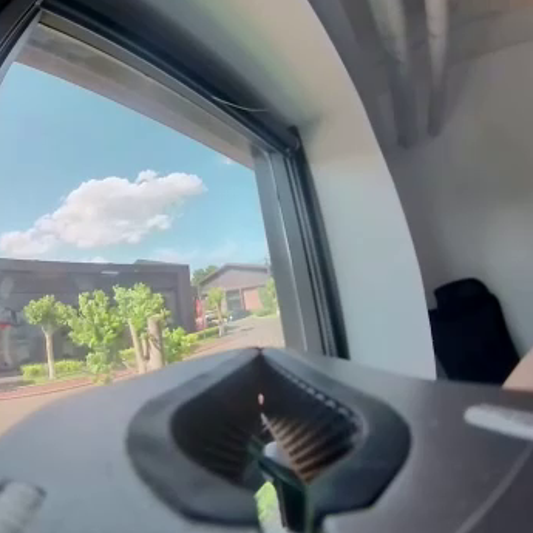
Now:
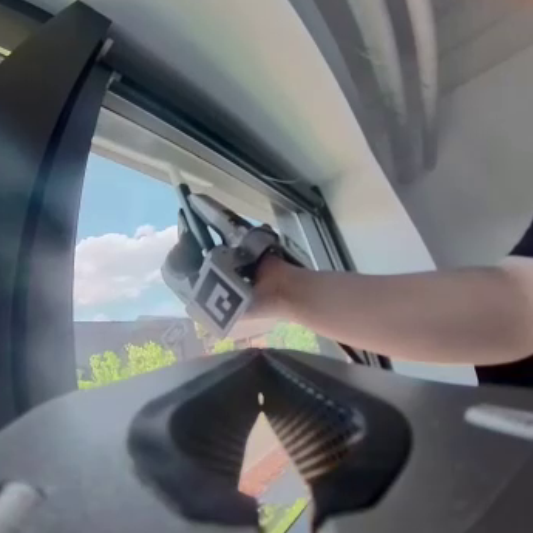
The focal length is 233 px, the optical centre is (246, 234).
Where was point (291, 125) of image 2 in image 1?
[258, 50]
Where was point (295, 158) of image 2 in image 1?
[268, 90]
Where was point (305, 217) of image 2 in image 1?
[276, 157]
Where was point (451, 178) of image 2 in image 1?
[456, 150]
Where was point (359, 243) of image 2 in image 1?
[331, 191]
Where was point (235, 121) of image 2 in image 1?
[193, 41]
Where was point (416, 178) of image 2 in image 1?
[417, 142]
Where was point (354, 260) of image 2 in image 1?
[321, 207]
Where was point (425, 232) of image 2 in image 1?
[418, 201]
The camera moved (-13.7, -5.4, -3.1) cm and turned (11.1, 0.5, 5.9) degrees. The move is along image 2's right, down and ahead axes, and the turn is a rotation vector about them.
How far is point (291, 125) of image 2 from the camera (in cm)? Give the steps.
Match in image 1: (258, 50)
Lens distortion: too large to triangulate
Depth ≈ 58.8 cm
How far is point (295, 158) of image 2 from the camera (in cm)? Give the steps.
Match in image 1: (268, 90)
Lens distortion: too large to triangulate
Depth ≈ 71.5 cm
